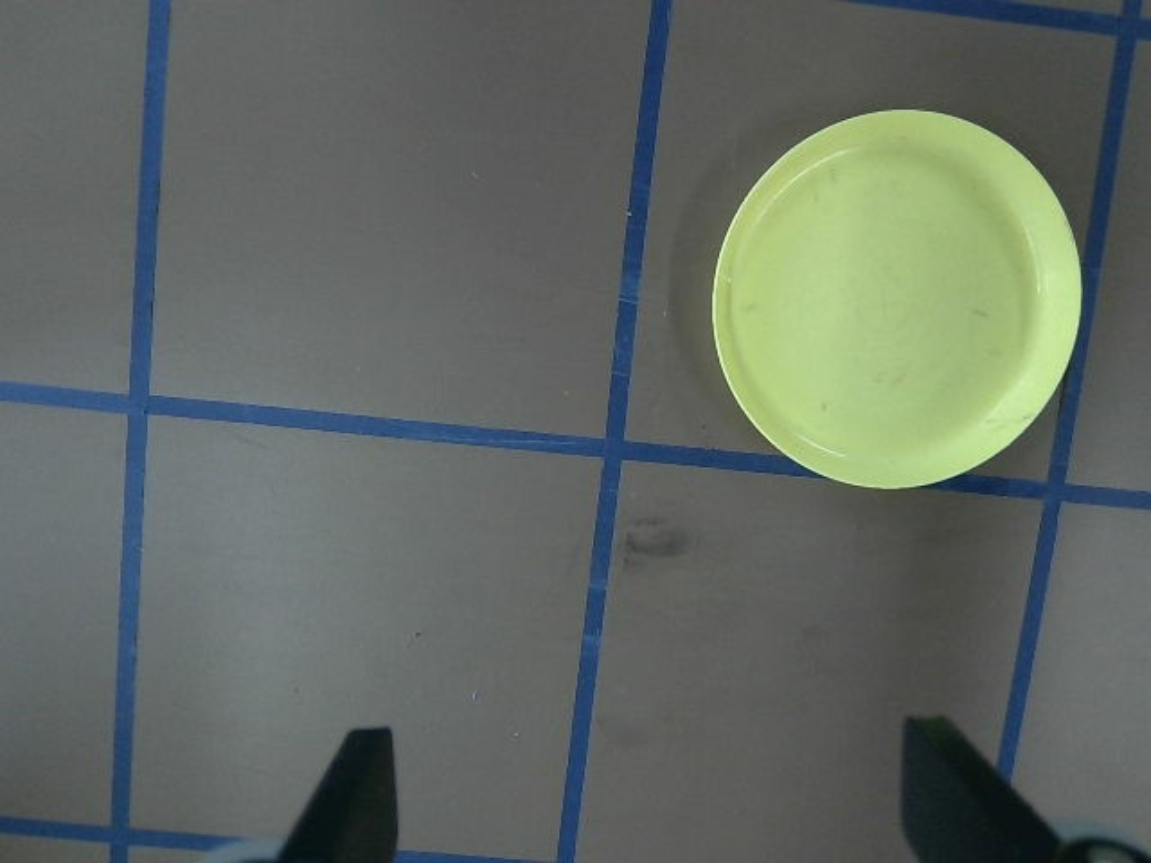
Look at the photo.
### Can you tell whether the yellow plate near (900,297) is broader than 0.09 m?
Yes

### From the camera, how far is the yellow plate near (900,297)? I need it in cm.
42.6 cm

